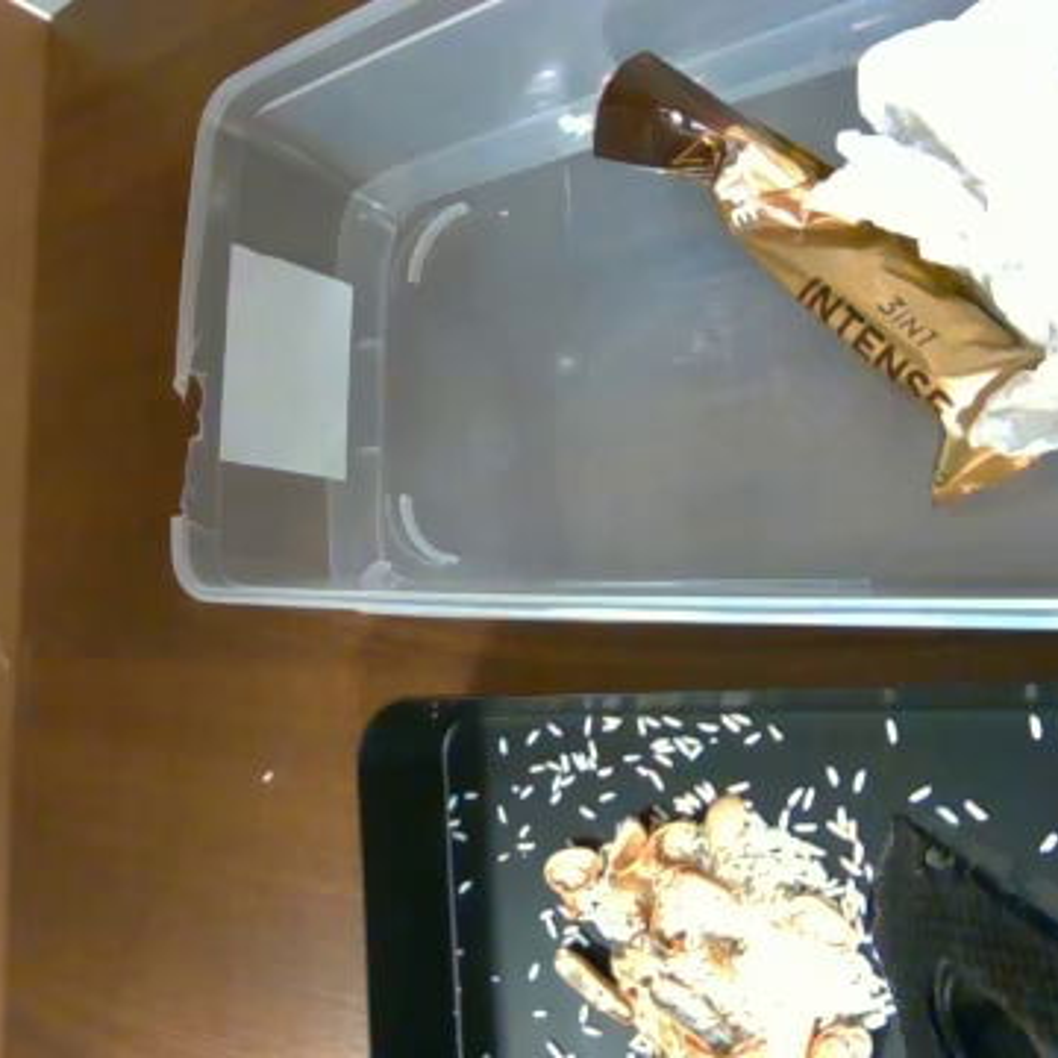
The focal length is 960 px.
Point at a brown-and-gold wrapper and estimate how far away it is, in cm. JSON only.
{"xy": [856, 280], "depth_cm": 26.4}
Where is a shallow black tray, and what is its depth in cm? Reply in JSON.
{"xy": [445, 794], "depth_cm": 37.0}
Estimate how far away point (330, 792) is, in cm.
41.6
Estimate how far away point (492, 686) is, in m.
0.368
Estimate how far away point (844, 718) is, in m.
0.284
